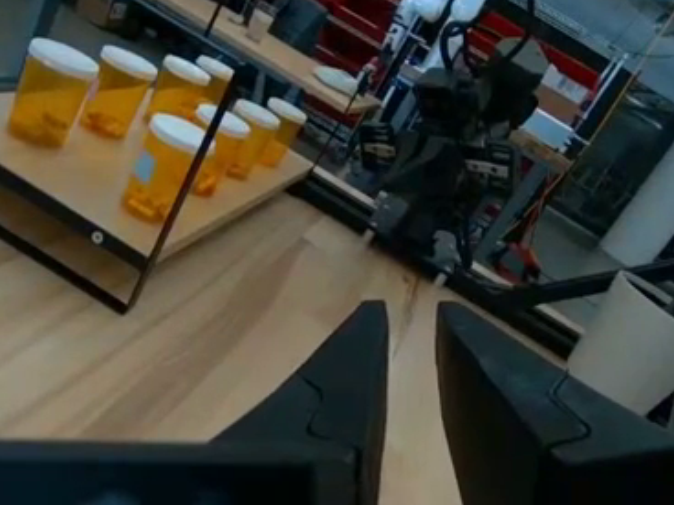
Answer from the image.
Determine, in the wrist camera frame, whether the TCP must shift up or down to point straight at the white cap @ <59, 57>.
Up
How far in the gripper's pointing direction does the white cap @ <59, 57> lie beyond the fingertips?
32 centimeters
sideways move needed to align with the white cap @ <59, 57>?
Left by 22 centimeters
